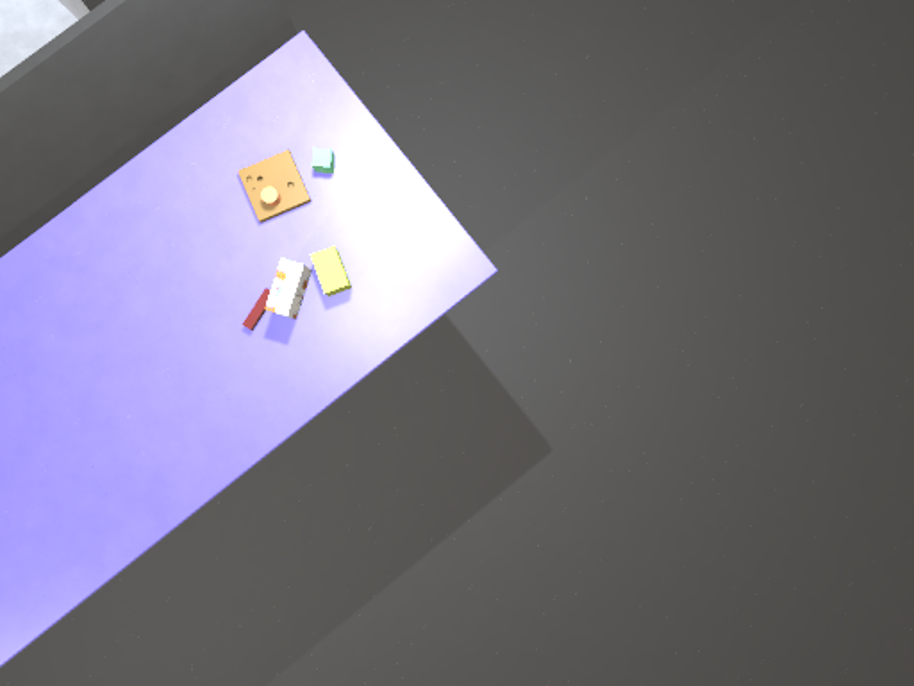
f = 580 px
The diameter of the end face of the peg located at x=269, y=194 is 31 mm.
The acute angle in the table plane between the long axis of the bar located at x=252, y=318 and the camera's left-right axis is 59 deg.
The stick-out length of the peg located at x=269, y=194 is 22 mm.
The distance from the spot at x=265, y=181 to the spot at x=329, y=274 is 226 mm.
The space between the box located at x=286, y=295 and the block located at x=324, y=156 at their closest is 186 mm.
